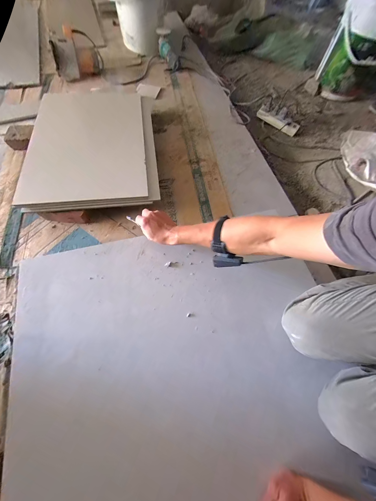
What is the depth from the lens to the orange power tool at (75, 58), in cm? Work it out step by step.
Edge pixels: (63, 25), (78, 80)
Physical span across the view ≈ 29.0 cm
Span in the image = √((78 - 63)² + (80 - 25)²) = 57 px
Focal length ≈ 200 px
Depth = focal length × physical span / span in the image = 200 × 29.0 / 57 = 101.8 cm
